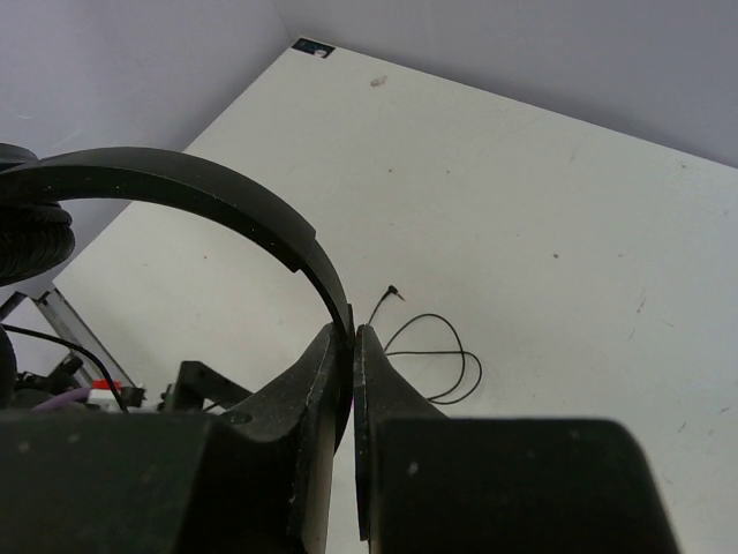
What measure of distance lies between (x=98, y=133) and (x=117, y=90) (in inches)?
3.20

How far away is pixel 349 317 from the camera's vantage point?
135mm

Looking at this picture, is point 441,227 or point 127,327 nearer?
point 441,227

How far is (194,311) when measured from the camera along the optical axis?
0.692 m

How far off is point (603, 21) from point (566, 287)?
1.047ft

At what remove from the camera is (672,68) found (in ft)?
1.707

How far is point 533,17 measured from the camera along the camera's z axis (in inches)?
23.09

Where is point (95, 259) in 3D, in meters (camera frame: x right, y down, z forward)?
(-0.499, -0.045, 0.815)

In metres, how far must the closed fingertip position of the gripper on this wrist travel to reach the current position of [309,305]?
0.494

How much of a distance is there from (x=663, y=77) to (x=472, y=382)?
1.413 ft

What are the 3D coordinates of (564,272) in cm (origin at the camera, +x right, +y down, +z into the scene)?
(24.1, -1.3, 55.6)

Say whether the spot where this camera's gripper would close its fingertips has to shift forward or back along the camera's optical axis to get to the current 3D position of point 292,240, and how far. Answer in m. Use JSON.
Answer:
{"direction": "back", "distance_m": 0.036}

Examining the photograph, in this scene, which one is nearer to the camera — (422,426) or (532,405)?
(422,426)

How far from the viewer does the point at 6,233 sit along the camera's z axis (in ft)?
0.384

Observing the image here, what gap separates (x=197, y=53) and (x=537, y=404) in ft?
2.776

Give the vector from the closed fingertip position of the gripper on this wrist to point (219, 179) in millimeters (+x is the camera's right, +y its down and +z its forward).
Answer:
(-31, -43, -37)

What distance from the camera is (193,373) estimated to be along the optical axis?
0.398 meters

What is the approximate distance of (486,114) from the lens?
71.2 cm

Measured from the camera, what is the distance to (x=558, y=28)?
1.887 ft

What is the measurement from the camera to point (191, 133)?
3.021ft

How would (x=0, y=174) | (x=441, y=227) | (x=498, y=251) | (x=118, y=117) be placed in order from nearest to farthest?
(x=0, y=174) < (x=498, y=251) < (x=441, y=227) < (x=118, y=117)

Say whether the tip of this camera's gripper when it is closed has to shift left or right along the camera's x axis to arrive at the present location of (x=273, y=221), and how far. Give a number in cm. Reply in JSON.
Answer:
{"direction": "left", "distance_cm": 1.8}

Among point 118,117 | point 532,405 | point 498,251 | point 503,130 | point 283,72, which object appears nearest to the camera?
point 532,405

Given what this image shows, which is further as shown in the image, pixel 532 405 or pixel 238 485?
pixel 532 405

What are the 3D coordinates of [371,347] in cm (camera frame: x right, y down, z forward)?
(0.1, 1.7, 11.7)

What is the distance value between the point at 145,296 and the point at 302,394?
73.9 cm

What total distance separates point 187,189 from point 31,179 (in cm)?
3.7
